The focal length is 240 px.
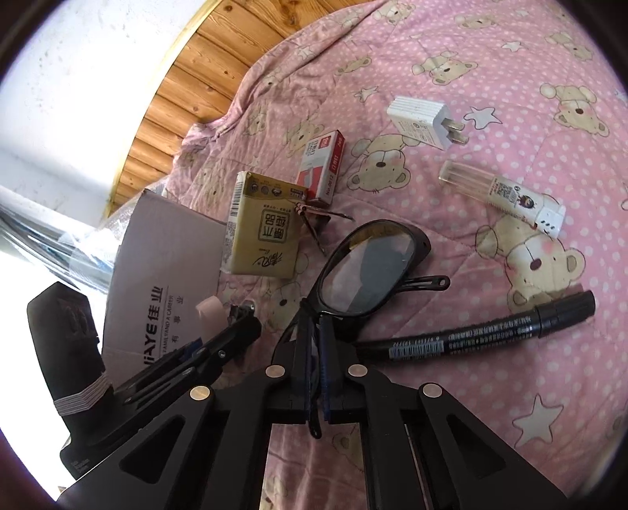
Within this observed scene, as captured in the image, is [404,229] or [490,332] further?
[404,229]

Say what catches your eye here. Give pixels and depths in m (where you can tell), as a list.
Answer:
- rose binder clip (309, 212): 0.177 m
- tissue pack (263, 232): 0.168 m
- black marker (482, 334): 0.087 m
- white plug adapter (424, 117): 0.120 m
- black glasses (373, 267)

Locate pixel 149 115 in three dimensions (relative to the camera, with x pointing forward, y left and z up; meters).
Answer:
(0.415, 0.392, 0.352)

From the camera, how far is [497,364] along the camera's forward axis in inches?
3.21

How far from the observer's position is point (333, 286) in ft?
0.402

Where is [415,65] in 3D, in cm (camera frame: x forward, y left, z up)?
(16.8, -10.6, 19.6)

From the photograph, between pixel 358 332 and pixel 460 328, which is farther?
pixel 358 332

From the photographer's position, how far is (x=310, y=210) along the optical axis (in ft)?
0.577

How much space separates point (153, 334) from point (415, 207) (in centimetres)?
25.4

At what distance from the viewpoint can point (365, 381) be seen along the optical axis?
0.071 metres

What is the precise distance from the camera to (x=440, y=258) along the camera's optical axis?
0.120 m

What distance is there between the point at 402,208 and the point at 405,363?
0.310ft

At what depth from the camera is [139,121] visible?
42.4 cm

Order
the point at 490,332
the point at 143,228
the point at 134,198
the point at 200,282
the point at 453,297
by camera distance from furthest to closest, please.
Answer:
1. the point at 134,198
2. the point at 200,282
3. the point at 143,228
4. the point at 453,297
5. the point at 490,332

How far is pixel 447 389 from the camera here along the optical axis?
0.094 m

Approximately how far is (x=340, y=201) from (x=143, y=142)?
644mm

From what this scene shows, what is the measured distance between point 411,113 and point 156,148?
2.208ft

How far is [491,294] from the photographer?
95 mm
